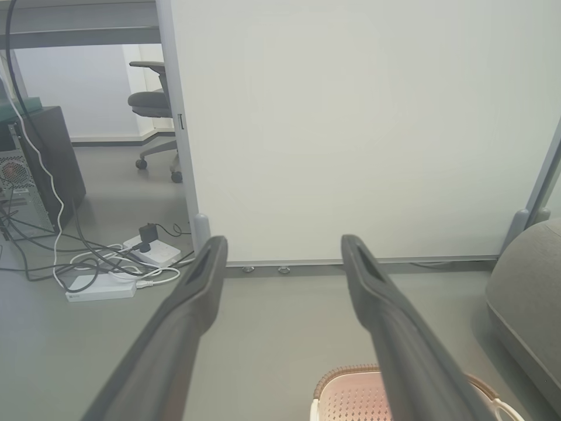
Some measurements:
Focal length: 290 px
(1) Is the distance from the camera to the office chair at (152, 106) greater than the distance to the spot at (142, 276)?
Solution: Yes.
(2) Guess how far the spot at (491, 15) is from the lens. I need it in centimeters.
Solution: Around 59.9 cm.
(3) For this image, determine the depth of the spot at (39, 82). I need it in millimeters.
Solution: Around 2539 mm.
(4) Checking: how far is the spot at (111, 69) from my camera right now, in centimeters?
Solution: Around 250.6 cm.
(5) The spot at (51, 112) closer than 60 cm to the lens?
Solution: No.
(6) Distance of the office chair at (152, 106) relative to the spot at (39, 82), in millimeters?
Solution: Around 1669 mm.
